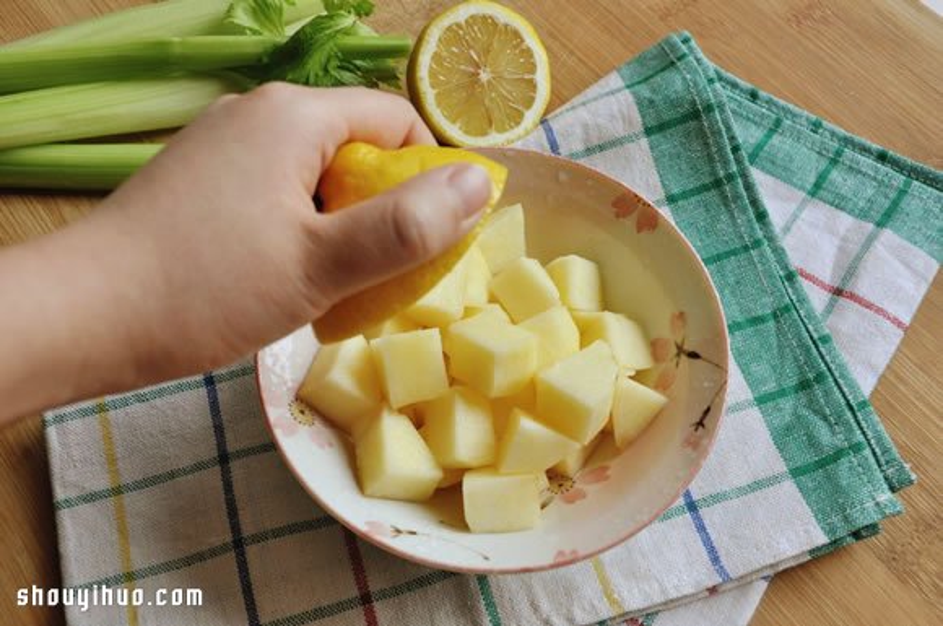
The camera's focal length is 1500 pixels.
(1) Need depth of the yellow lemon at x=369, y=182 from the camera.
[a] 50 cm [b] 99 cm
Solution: a
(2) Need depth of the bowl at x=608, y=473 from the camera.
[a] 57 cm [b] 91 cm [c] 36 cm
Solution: a
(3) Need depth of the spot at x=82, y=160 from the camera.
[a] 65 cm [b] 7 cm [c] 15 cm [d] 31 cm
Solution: a
